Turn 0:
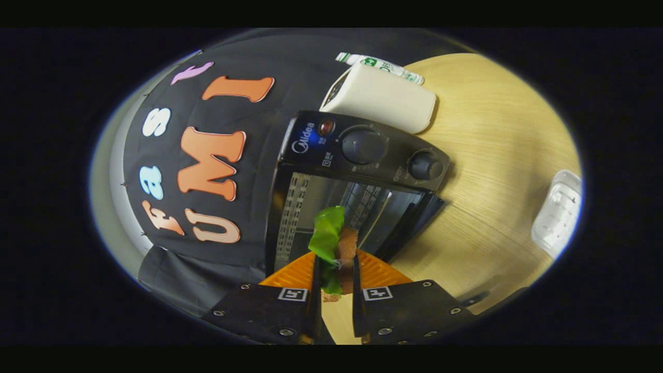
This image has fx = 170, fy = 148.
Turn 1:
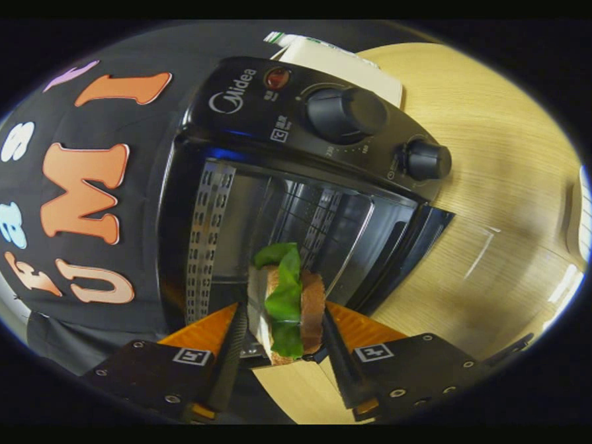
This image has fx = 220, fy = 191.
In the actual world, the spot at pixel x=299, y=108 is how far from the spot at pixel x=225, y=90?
0.033 metres
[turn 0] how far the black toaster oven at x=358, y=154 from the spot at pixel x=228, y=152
0.635 metres
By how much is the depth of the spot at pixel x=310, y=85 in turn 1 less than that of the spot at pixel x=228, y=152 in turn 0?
0.482 metres
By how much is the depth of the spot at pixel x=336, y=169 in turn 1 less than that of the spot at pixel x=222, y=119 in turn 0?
0.384 metres
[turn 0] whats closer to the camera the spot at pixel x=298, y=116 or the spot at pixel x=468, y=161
The spot at pixel x=298, y=116
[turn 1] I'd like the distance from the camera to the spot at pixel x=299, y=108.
0.083 metres
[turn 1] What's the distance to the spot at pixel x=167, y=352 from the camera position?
0.063 metres
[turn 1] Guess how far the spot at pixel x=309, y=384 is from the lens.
0.234 metres
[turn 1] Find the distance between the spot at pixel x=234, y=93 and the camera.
0.070 metres
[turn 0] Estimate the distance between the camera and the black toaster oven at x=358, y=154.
0.135 metres
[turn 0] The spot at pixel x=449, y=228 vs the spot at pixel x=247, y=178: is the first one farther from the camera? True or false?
False
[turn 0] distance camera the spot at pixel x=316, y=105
0.565 metres
